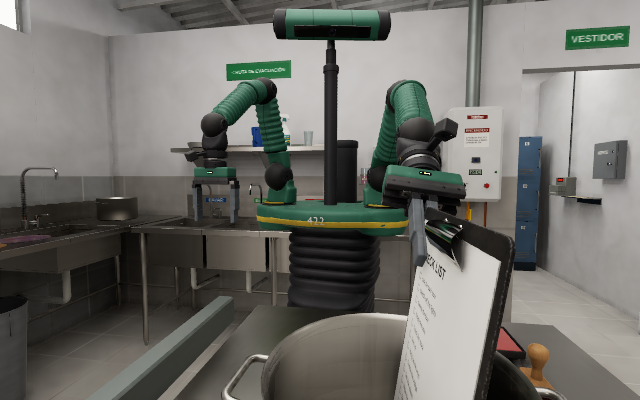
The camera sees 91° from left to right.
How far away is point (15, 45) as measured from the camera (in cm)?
222.6

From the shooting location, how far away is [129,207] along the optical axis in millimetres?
2651

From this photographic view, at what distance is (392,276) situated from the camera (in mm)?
2713

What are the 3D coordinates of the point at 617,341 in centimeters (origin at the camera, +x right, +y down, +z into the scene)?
(229.6, 109.2, 242.3)

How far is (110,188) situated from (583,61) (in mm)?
4184

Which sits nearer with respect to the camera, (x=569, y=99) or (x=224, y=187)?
(x=224, y=187)

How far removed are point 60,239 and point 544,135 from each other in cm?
536.2

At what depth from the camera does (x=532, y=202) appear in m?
4.161

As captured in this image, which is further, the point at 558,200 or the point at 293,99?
the point at 558,200

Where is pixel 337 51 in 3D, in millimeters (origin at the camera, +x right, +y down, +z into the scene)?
(148, -1257, 2658)

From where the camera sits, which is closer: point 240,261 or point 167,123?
point 240,261

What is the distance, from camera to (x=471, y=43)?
234.8cm

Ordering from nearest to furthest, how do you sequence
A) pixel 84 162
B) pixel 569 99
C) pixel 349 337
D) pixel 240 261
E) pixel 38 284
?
pixel 349 337, pixel 240 261, pixel 38 284, pixel 84 162, pixel 569 99

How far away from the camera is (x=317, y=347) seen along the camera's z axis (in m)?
0.430

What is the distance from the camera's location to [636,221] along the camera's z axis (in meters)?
2.813

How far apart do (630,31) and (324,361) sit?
3.288m

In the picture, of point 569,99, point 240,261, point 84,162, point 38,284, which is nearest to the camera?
point 240,261

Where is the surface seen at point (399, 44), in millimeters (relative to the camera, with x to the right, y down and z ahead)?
(652, -1275, 2574)

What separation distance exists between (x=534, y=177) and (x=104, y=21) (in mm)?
5186

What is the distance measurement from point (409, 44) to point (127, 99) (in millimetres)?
2631

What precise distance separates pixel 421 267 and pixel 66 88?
3.292 metres

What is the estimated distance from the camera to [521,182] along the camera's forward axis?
416.6cm

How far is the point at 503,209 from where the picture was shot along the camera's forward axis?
253.0 centimetres
